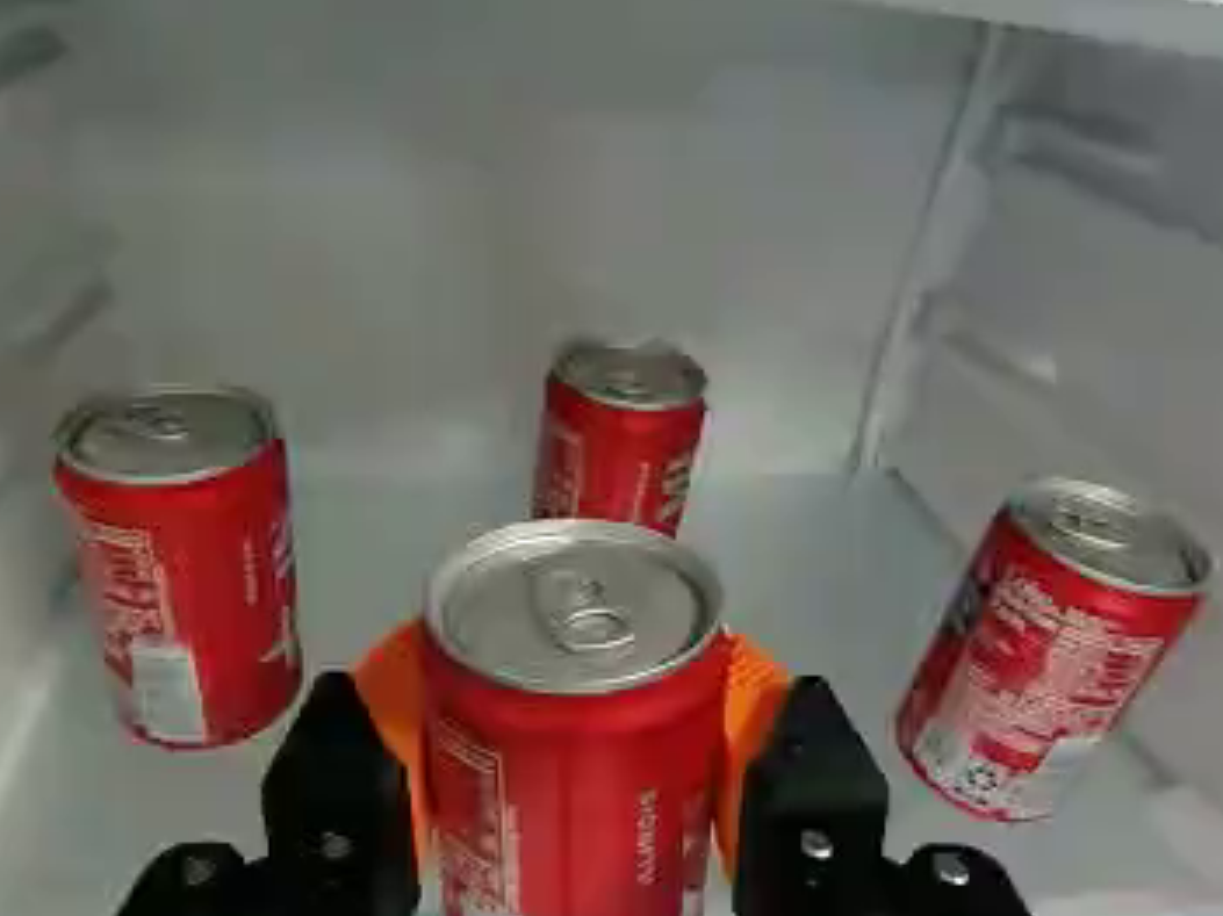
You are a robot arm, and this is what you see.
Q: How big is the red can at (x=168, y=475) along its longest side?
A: 10.7 cm
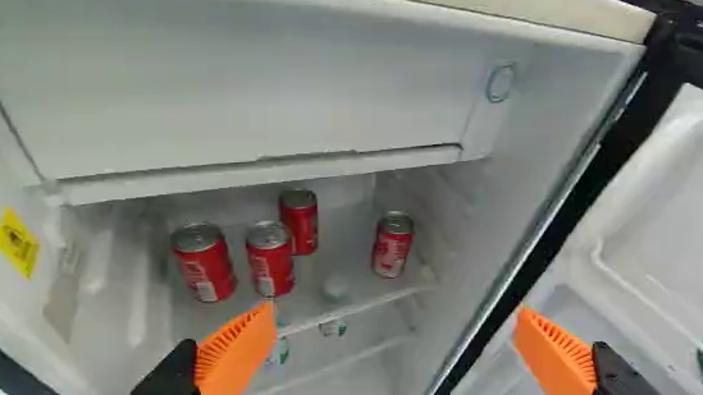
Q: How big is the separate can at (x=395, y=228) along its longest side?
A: 10.8 cm
